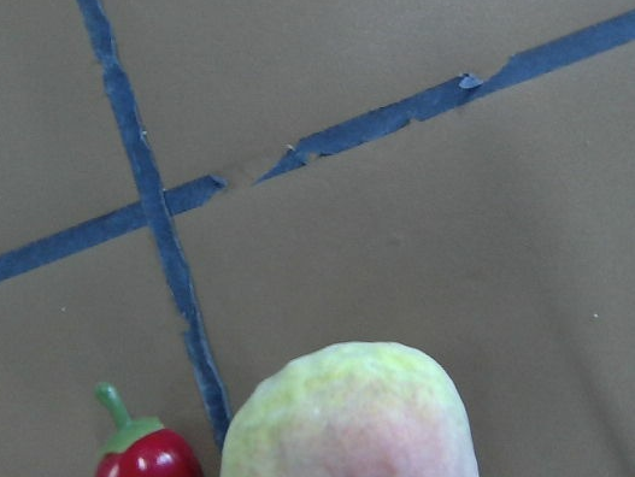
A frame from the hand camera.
What's the depth to point 300,388? Answer: 5.7 inches
what is distance of point 78,431 to the camera Answer: 8.3 inches
Estimate how far from the lens point 399,198 is. Answer: 7.7 inches
Does the camera see point 286,113 at a greater distance than point 353,475? Answer yes or no. Answer: yes
Point 112,295: more than 5 inches from the lens or not? Answer yes or no. Answer: yes
Tell me if point 192,247 is beyond 5.5 inches from the camera. Answer yes or no. Answer: yes
Judging from the image, how far is point 112,295 from point 192,247? Answer: 1.4 inches
